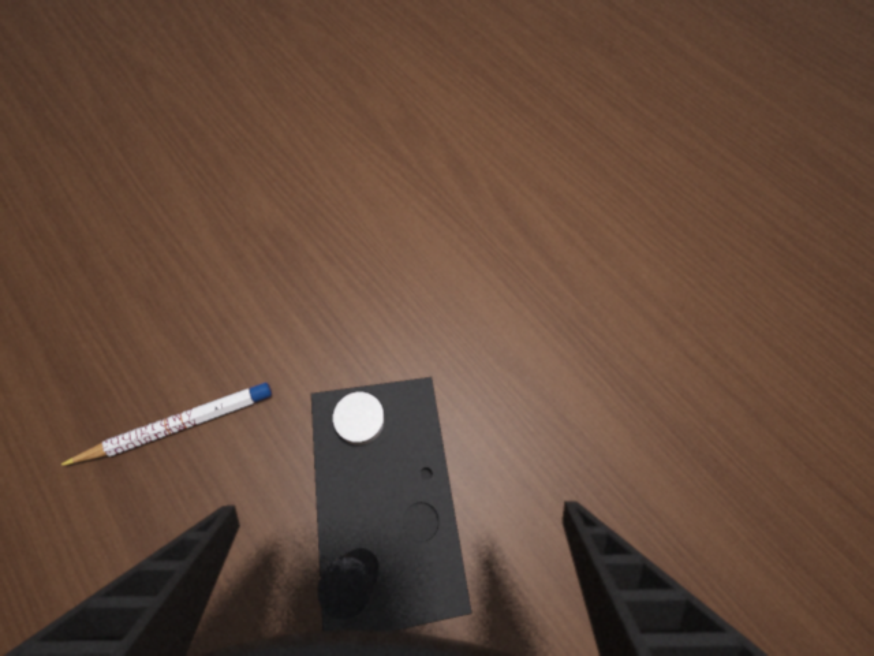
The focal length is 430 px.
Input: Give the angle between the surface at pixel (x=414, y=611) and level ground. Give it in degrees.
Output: 0
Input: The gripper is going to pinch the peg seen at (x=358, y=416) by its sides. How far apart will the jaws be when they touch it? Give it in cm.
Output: 2
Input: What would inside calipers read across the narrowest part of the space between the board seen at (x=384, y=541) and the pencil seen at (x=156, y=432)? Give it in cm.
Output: 2
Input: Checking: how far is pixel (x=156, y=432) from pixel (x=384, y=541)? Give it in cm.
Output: 12
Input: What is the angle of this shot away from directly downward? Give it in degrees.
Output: 25
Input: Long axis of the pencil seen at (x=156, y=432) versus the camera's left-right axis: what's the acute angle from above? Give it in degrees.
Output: 23
